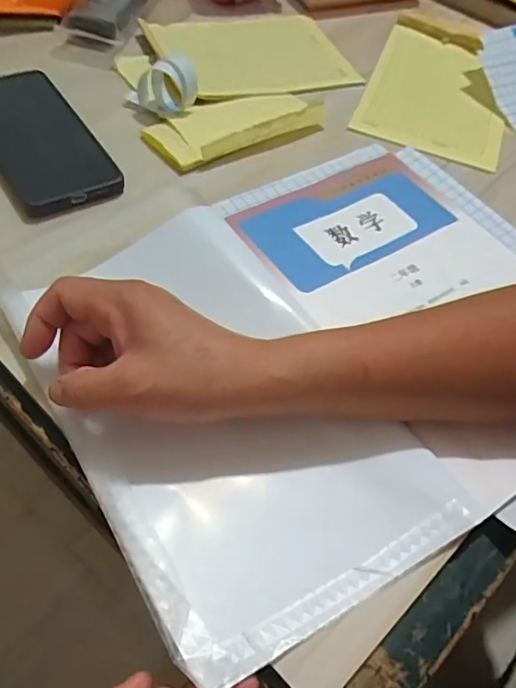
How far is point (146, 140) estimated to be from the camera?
0.434 meters

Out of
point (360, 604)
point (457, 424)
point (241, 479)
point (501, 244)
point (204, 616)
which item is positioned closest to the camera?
point (204, 616)

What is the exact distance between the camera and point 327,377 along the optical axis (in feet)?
0.829

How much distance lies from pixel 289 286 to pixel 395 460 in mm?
137

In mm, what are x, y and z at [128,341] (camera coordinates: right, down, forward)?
(-63, 0, 242)

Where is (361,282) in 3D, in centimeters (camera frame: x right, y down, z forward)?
(6.9, -3.9, 36.5)

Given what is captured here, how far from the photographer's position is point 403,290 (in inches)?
14.60

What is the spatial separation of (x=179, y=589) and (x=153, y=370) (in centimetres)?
10.4

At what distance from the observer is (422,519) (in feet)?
0.857

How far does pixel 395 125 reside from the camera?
49.9cm

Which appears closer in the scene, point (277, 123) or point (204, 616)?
point (204, 616)

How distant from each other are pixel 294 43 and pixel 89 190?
306mm

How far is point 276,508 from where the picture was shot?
0.844 feet

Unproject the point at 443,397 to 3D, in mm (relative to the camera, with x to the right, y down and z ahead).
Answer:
(97, 30, 274)

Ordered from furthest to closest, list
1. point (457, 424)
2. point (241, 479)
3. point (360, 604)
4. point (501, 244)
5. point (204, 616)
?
point (501, 244) → point (457, 424) → point (241, 479) → point (360, 604) → point (204, 616)

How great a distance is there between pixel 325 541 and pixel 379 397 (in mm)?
79

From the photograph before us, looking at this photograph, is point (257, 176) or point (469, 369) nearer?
point (469, 369)

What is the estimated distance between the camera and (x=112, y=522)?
0.231 m

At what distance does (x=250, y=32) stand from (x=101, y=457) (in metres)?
0.483

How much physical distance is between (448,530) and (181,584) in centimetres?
14.1

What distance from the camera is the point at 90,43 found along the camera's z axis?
500 mm

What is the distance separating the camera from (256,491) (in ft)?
0.859

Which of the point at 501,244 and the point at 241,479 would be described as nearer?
the point at 241,479
